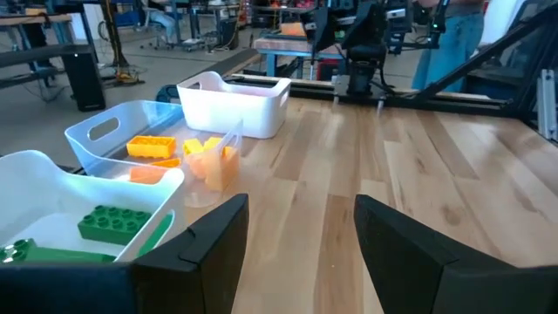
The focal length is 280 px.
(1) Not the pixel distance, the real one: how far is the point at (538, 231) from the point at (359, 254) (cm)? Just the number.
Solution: 22.3
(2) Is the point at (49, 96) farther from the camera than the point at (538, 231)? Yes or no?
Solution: Yes.
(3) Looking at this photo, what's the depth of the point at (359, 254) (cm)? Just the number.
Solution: 29.6
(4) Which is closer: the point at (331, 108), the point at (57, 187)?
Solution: point at (57, 187)
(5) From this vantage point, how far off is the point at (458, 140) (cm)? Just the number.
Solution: 53.7
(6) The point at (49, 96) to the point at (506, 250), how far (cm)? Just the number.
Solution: 426.2
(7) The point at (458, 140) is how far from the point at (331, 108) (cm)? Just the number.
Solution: 27.2
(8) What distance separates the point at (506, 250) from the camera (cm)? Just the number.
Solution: 30.2
